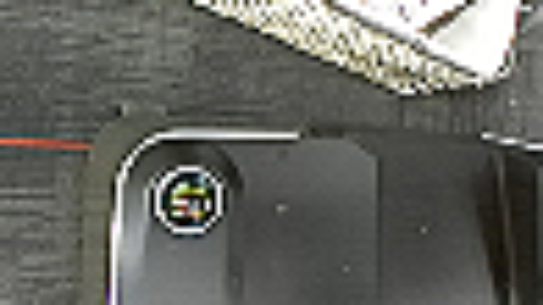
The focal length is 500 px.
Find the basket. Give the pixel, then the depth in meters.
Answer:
(346, 24), 0.578 meters

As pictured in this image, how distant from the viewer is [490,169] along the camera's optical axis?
1.823 feet

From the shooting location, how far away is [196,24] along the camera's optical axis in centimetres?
66.4

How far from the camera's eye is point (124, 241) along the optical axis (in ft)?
1.201

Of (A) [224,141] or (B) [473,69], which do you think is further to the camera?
(B) [473,69]

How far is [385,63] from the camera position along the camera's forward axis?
0.660 meters

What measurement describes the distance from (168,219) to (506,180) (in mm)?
376

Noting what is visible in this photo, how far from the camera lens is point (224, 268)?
0.392 meters

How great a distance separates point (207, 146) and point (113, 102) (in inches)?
11.05

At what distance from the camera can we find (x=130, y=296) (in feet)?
1.195

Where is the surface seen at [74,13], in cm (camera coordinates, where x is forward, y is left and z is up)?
(60.9, 24.2, 17.0)

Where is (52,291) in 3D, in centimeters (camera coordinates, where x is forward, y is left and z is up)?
(60.4, 27.6, -17.5)

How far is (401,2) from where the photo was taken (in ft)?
2.128

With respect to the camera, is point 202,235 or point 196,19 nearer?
point 202,235

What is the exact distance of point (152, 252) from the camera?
14.68 inches

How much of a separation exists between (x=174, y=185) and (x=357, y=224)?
0.168 m

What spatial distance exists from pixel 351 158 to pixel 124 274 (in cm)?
21.8
